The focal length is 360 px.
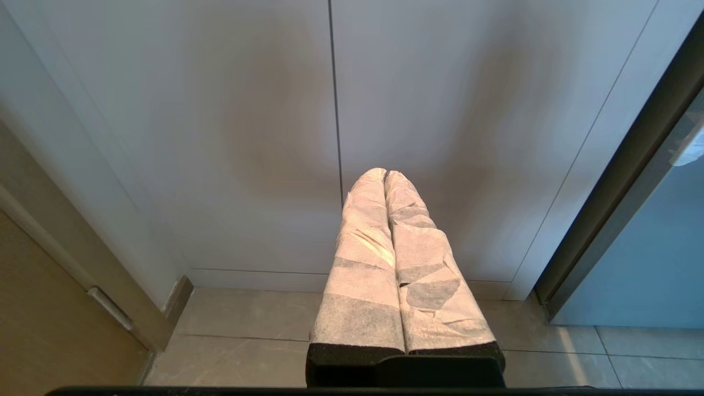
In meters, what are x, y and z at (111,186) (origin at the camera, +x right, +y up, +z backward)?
(-0.523, 0.037, -0.769)

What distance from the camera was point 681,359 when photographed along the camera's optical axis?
924 millimetres

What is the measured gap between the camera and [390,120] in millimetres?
658

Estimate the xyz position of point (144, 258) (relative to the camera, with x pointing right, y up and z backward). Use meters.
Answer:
(-0.530, -0.143, -0.905)

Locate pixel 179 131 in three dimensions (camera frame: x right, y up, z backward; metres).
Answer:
(-0.338, 0.141, -0.693)

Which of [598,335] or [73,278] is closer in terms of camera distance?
[73,278]

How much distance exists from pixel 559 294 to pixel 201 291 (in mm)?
1065

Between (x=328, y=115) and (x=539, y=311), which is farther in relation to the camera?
(x=539, y=311)

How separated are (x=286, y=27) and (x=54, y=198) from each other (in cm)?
50.0

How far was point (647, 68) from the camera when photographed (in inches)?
22.12

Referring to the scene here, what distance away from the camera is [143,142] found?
71.6cm

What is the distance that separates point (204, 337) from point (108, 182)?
531 millimetres

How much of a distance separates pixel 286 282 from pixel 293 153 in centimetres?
52.3

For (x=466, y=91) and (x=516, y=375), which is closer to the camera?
(x=466, y=91)

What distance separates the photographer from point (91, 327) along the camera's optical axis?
0.752m

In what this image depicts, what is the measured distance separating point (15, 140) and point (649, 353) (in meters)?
1.459

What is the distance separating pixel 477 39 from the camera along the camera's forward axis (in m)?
0.545

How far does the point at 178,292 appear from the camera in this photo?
3.528 ft

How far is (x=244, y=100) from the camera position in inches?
25.22

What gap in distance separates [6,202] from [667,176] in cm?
107.0

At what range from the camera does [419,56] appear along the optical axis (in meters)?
0.570
